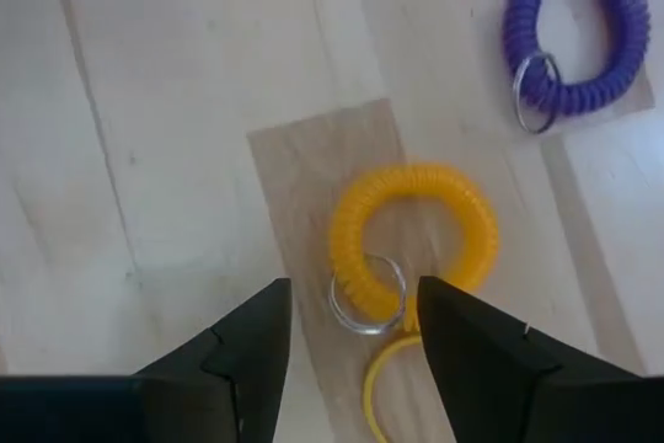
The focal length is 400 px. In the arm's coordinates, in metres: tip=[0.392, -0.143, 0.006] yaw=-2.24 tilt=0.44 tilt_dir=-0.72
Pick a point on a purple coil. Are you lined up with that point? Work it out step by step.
Purple coil: at (587, 96)
Going straight down, the gripper lands at: (357, 292)
Error right in the image ≈ 0.072 m
Error up in the image ≈ 0.060 m
Image right, in the arm's axes = (cos(yaw), sin(yaw)) = (cos(-2.24), sin(-2.24)) = (-0.620, -0.784)
Image up, in the arm's axes = (-sin(yaw), cos(yaw)) = (0.784, -0.620)
Move = error right × image right + error up × image up = 0.072 × (-0.620, -0.784) + 0.060 × (0.784, -0.620) = (0.002, -0.094) m
New position = tip + move = (0.392, -0.143) + (0.002, -0.094) = (0.394, -0.237) m
Length of the move = √(0.002² + (-0.094)²) = 0.094 m
Lined up (within 0.02 m)? 0.094 ≥ 0.02, so no
